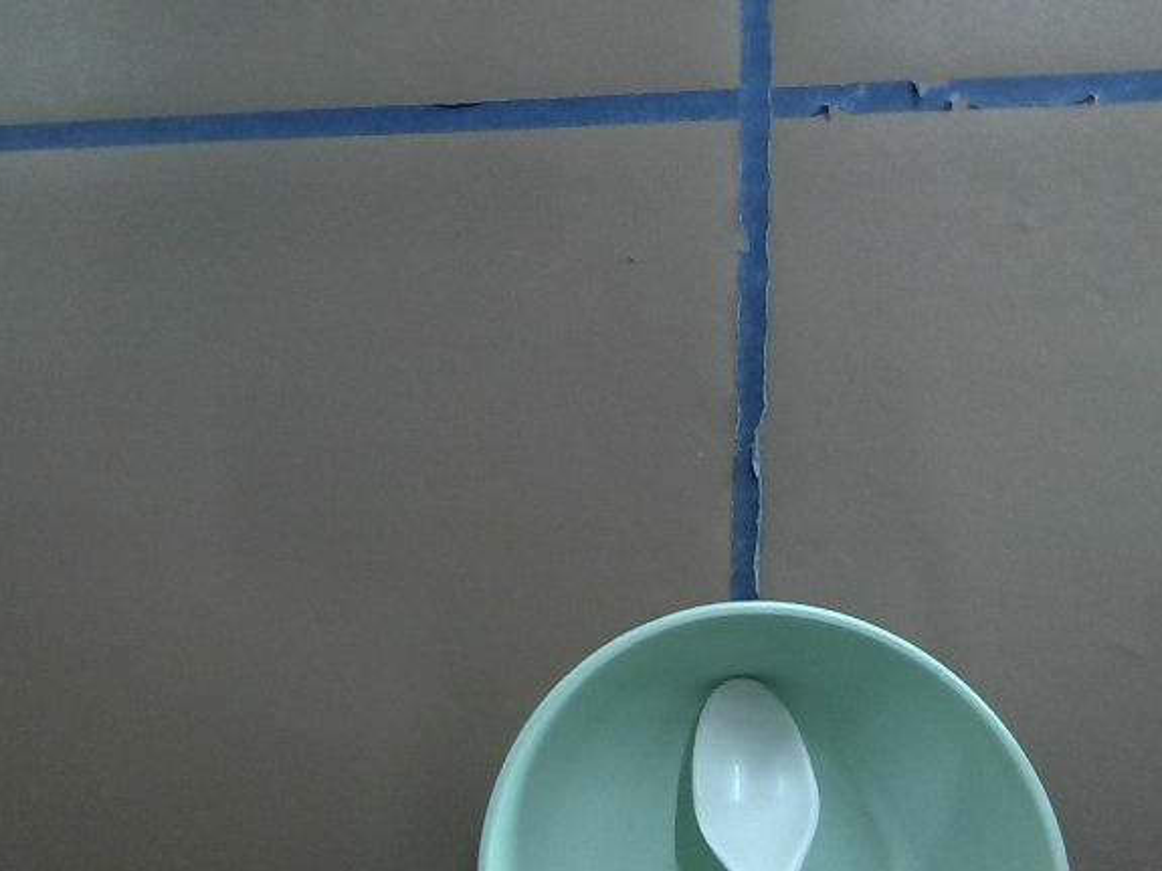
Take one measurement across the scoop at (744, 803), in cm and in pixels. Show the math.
Real size ≈ 3.3 cm
Edge pixels: (696, 803), (819, 803)
Size in pixels = 819 - 696 = 123 px
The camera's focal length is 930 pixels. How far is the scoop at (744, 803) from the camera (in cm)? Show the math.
Depth = focal length * real size / size in pixels = 930 * 3.3 / 123 = 25.0 cm
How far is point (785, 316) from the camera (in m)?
0.285
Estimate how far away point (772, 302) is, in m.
0.286
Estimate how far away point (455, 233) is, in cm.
30.3
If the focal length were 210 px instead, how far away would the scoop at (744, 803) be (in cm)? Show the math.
Depth = focal length * real size / size in pixels = 210 * 3.3 / 123 = 5.6 cm
